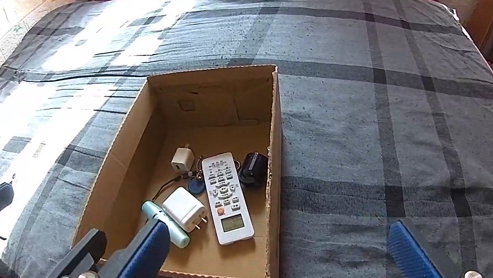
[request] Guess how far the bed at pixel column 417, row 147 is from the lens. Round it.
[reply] 41 cm
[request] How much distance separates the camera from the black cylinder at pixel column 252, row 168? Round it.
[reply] 36 cm
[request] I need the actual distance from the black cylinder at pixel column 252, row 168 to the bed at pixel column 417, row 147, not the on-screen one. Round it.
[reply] 27 cm
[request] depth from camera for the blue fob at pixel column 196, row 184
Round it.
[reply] 38 cm
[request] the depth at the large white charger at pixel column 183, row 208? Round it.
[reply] 33 cm
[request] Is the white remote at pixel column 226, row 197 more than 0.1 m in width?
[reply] no
